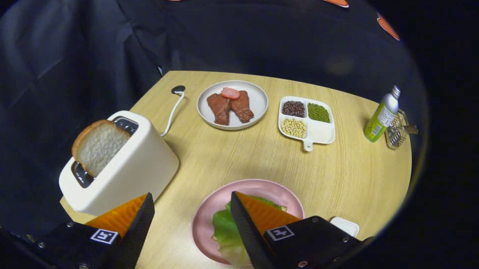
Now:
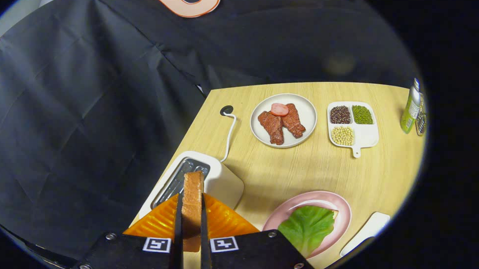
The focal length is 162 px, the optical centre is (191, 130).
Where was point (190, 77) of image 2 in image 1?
[153, 57]
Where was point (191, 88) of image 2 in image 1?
[150, 67]
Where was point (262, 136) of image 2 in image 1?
[207, 116]
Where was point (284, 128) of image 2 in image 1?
[231, 111]
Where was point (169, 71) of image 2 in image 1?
[134, 47]
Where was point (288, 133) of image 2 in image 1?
[234, 116]
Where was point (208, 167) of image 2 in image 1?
[136, 126]
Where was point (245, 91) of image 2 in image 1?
[202, 75]
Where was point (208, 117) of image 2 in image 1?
[158, 94]
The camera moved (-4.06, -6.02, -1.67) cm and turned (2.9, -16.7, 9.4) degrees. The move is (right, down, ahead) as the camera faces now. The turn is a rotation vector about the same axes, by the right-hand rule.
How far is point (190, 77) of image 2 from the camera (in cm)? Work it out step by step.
Match in image 1: (153, 57)
Lens distortion: too large to triangulate
Estimated depth ~ 100.4 cm
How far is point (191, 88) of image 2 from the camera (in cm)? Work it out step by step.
Match in image 1: (150, 67)
Lens distortion: too large to triangulate
Estimated depth ~ 104.2 cm
